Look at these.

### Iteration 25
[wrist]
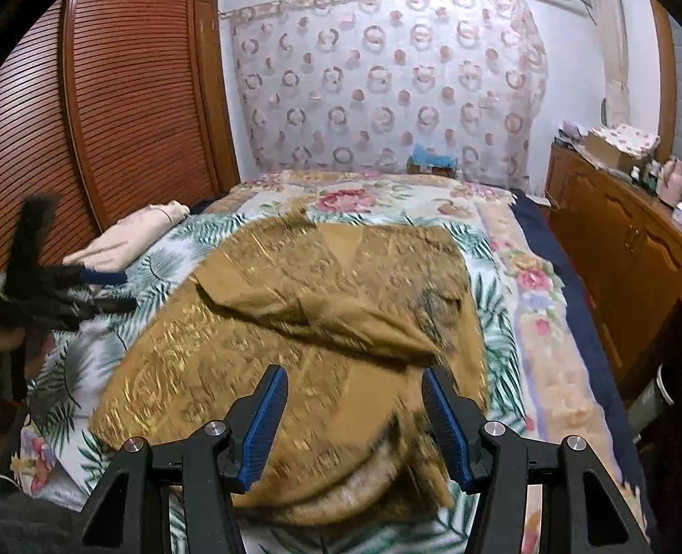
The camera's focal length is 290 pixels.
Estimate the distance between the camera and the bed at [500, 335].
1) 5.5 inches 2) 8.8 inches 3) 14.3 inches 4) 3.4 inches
2

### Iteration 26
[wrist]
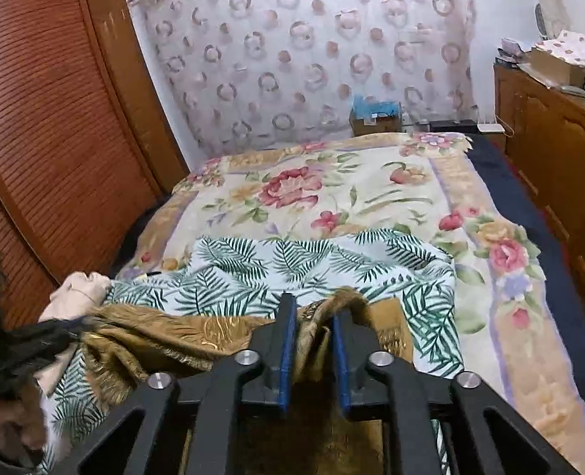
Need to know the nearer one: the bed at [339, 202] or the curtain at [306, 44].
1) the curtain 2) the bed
2
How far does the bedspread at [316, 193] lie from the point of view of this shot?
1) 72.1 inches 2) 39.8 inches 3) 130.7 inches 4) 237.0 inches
2
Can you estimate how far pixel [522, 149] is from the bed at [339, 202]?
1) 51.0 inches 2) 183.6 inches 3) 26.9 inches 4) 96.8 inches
1
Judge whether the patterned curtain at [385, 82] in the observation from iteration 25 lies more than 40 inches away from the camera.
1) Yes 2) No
1
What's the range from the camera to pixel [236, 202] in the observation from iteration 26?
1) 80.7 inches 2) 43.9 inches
2
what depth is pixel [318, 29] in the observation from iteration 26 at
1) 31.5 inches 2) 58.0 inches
2
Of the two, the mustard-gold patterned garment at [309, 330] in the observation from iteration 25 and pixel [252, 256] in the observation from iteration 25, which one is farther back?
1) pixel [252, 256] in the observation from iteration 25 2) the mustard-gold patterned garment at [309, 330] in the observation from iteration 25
1
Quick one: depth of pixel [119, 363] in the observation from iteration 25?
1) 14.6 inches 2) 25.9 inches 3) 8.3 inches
3
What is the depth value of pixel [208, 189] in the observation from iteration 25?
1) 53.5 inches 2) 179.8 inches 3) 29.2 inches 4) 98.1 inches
1
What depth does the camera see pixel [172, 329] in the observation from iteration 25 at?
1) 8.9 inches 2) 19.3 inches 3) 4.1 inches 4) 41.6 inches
1
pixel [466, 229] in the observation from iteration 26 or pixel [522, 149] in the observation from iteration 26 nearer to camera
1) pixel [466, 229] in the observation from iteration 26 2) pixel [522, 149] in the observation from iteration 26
1
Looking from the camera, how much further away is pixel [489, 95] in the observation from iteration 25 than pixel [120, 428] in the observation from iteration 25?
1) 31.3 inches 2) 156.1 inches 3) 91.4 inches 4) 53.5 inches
4
